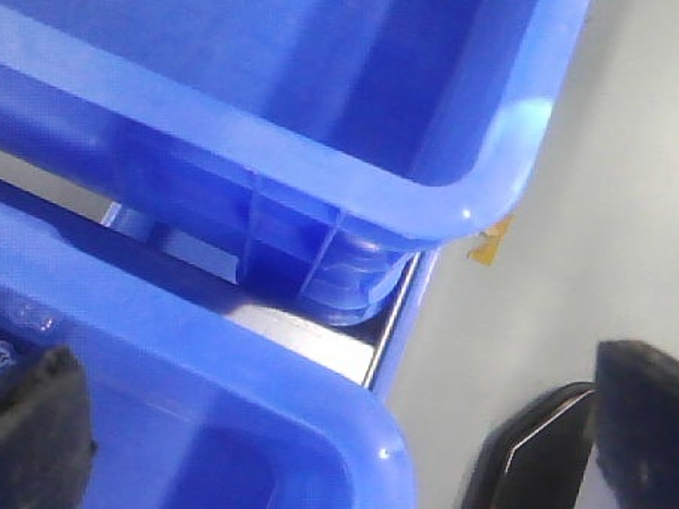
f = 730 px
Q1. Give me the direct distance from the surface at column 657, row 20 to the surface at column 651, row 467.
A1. The distance is about 129.0 cm.

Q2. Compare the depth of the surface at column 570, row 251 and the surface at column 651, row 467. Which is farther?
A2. The surface at column 570, row 251 is further away.

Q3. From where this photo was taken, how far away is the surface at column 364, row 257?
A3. The depth is 26.3 cm.

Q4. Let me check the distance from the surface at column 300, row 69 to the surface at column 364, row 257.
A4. Roughly 15.0 cm.

